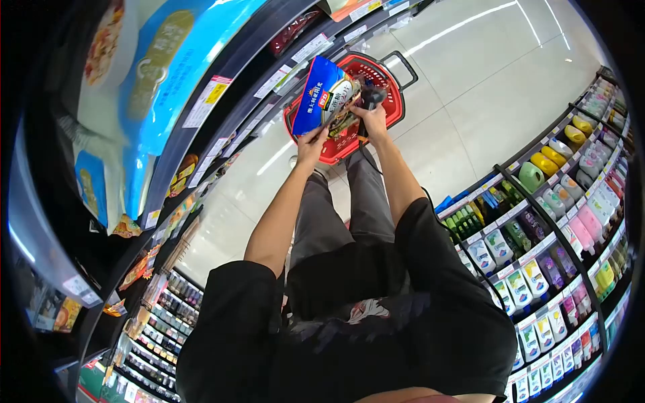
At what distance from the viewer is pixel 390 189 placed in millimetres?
430

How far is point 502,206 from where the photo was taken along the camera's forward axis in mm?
920

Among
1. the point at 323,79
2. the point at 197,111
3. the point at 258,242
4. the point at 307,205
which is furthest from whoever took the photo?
the point at 307,205

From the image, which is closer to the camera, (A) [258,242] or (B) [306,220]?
(A) [258,242]

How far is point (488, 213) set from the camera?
3.324ft

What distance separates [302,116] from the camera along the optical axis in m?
0.646

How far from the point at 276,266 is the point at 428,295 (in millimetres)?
263

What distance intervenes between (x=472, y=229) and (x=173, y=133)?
1397 millimetres

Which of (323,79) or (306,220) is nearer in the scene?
(323,79)

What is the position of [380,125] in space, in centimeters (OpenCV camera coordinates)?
(13.9, -19.8, 47.2)

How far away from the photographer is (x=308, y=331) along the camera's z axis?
10.09 inches

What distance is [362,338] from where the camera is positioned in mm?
211

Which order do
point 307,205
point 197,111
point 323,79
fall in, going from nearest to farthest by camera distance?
point 197,111
point 323,79
point 307,205

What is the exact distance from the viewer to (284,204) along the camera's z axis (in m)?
0.441

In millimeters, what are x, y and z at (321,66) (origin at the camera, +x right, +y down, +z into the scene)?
(-10, -447, 557)

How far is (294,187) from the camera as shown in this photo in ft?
1.527

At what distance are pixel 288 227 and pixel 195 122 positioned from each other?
0.904 feet

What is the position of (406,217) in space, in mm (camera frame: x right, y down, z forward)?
(159, 25, 380)

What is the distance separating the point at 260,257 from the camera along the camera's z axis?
0.357 m

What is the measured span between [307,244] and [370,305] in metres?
0.318

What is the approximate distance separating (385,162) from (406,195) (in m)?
0.100

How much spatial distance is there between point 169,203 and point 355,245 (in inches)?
23.93

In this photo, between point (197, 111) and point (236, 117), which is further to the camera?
point (236, 117)
